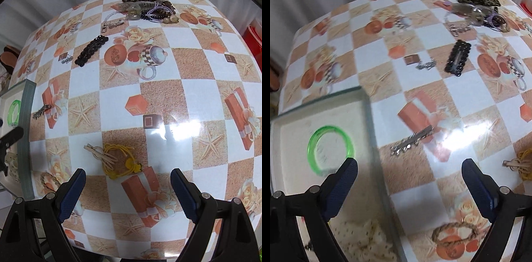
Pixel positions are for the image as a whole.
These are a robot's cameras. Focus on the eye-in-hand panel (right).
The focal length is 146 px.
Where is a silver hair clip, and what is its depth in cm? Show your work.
Position in the image: (412, 141)
Endpoints: (390, 154), (433, 128)
Size in the image = √((433 - 390)² + (154 - 128)²) = 50 px
Real size ≈ 6.9 cm
Distance from the camera = focal length · real size / size in the image = 146 · 6.9 / 50 = 20.1 cm
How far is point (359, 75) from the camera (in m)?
0.234
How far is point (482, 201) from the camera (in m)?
0.069
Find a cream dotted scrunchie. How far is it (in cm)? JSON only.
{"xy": [362, 239], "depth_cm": 11.6}
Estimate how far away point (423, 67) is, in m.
0.227
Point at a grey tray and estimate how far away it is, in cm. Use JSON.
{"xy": [369, 123], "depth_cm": 20.4}
